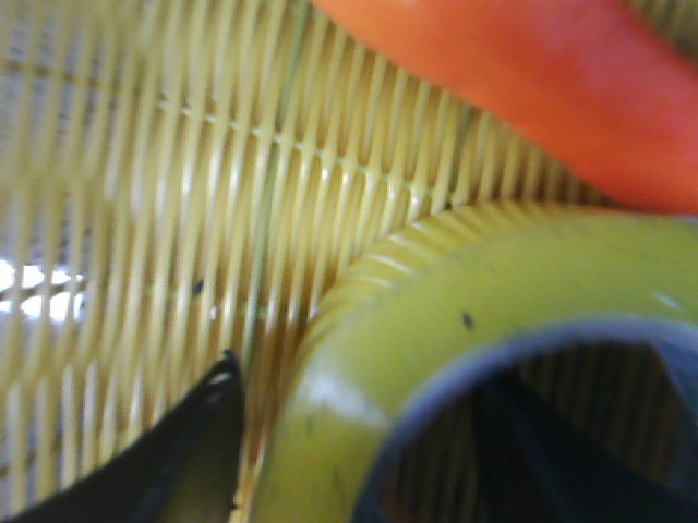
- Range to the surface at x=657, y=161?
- I'd say 10.5 centimetres.
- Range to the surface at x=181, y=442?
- I'd say 8.3 centimetres.
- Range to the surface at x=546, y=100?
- I'd say 10.3 centimetres.
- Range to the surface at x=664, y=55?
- I'd say 9.8 centimetres.
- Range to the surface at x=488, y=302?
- I'd say 8.3 centimetres.
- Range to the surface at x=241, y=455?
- I'd say 12.9 centimetres.
